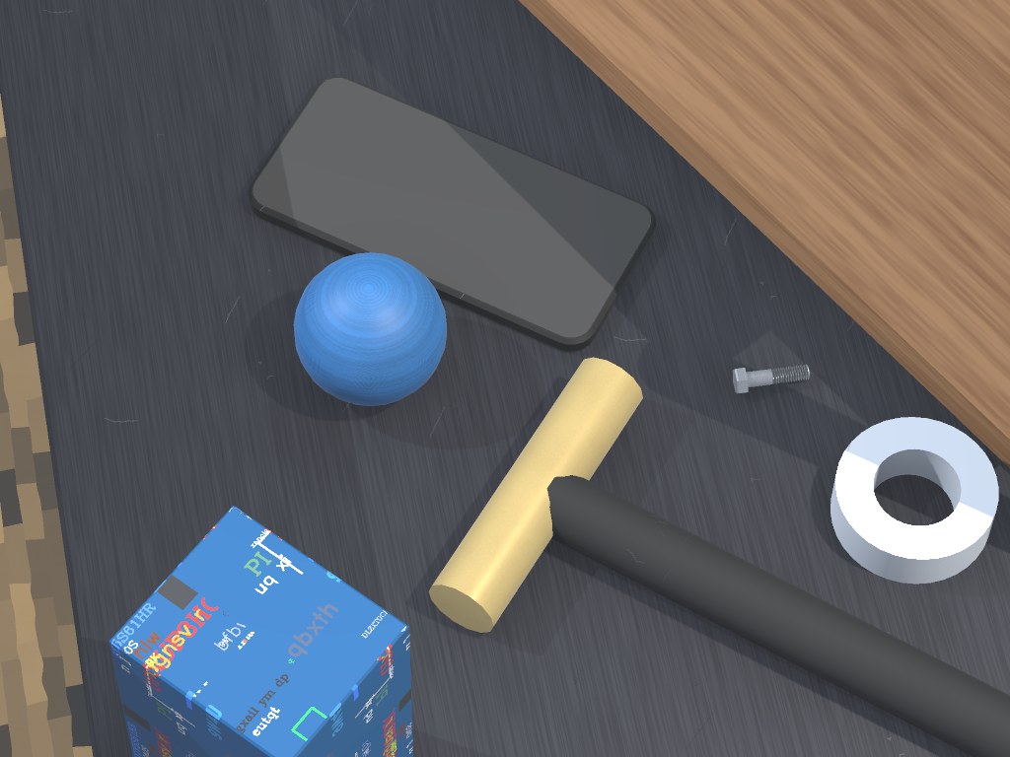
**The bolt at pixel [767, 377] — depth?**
1.20 metres

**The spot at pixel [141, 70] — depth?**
1.28 metres

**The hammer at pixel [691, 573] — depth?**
1.14 metres

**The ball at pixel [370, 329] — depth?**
1.16 metres

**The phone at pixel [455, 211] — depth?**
1.24 metres

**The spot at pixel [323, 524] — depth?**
1.18 metres

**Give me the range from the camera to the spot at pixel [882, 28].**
1.28 metres

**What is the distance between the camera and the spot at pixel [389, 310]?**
1.16 metres

